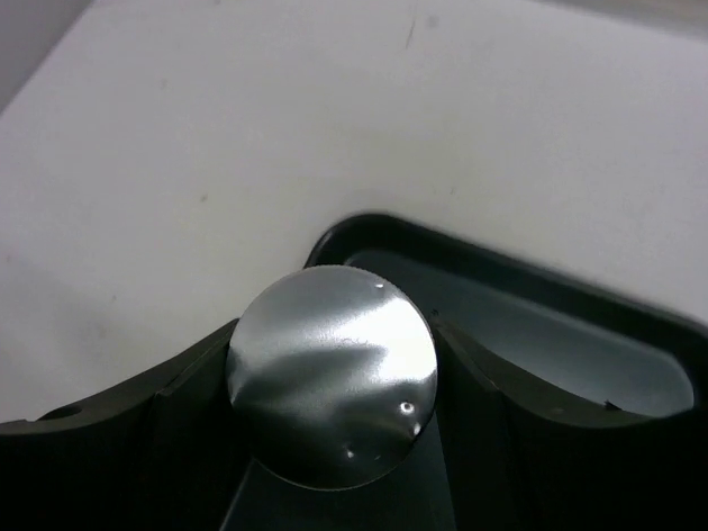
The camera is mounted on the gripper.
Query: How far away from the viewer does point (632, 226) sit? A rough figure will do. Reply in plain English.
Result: Roughly 11 inches from the viewpoint.
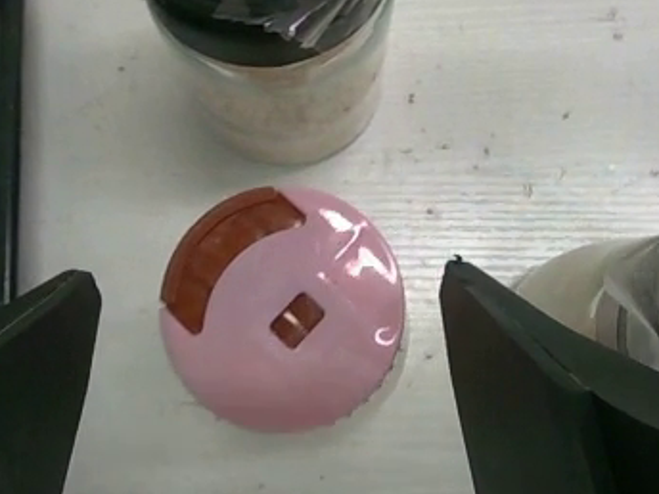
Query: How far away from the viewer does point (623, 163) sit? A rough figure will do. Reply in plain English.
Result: Roughly 10 inches from the viewpoint.
